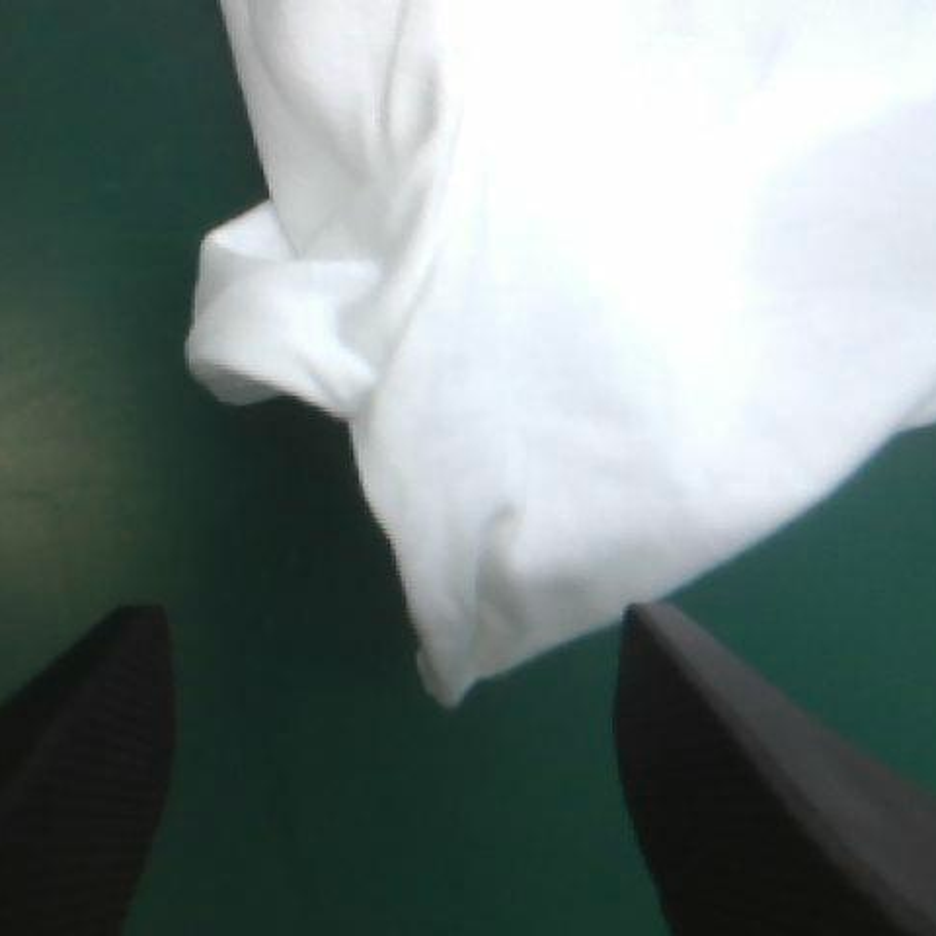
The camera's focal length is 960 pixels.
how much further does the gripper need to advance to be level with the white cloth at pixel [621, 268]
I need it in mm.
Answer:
39 millimetres
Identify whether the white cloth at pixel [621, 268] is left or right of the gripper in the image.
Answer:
right
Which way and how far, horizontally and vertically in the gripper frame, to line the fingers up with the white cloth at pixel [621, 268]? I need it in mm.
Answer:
32 millimetres right / 43 millimetres up
